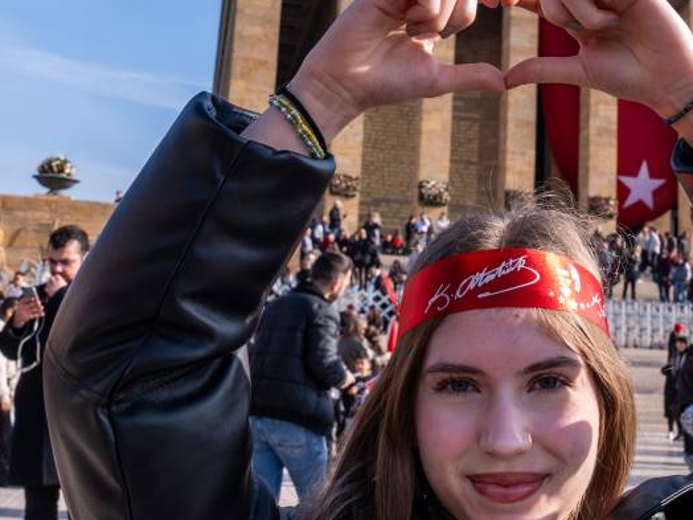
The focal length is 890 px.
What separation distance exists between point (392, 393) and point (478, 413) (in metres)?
0.17

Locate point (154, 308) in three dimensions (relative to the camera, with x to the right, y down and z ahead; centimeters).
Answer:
(-23, 6, 111)

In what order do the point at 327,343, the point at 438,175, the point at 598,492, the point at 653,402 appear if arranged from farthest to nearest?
the point at 438,175
the point at 653,402
the point at 327,343
the point at 598,492

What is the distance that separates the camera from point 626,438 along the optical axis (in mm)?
1377

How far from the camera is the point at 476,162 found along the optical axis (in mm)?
28083

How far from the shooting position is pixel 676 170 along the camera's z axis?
113 cm

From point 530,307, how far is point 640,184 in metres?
18.0

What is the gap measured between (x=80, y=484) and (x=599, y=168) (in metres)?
25.5

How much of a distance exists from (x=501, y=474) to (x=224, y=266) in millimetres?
476

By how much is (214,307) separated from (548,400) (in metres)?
0.49

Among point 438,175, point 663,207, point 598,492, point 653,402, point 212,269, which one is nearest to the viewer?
point 212,269

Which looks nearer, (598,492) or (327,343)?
(598,492)

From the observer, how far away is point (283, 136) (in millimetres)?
1188

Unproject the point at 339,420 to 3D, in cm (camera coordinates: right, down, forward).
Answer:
(-6, 184, 1048)

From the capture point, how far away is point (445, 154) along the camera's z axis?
2496cm

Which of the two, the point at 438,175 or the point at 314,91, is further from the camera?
the point at 438,175

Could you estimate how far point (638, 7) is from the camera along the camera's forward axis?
1134 mm

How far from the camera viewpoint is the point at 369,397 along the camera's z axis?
1.47m

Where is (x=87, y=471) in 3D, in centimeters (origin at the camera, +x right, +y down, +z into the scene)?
(-30, 25, 114)

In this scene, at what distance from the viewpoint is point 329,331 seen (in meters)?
5.04

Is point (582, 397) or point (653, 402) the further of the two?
point (653, 402)

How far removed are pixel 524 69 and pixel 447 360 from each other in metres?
0.43

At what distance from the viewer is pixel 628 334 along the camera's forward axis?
17595 mm
